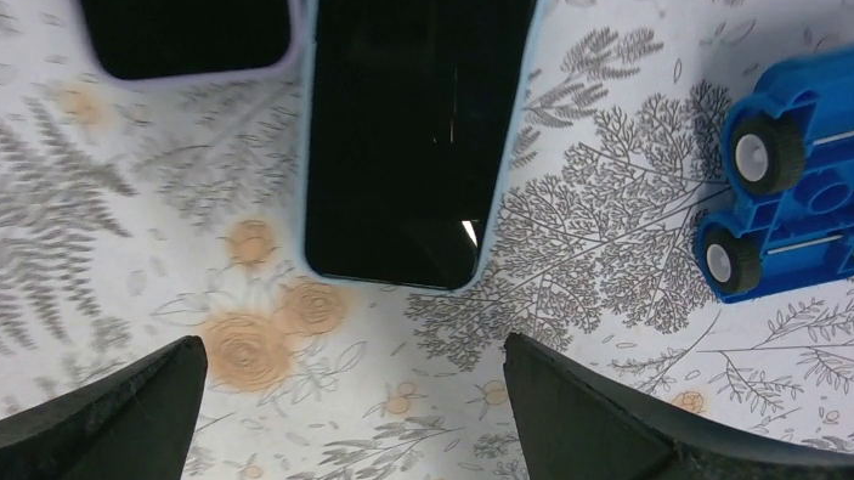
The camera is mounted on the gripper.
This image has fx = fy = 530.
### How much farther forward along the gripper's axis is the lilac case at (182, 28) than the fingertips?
About 0.092 meters.

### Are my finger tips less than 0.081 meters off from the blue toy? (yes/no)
No.

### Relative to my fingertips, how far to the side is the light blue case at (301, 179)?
0.019 meters to the left.

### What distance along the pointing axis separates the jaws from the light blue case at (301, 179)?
About 0.072 meters.

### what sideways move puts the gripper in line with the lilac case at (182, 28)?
0.056 meters to the left.

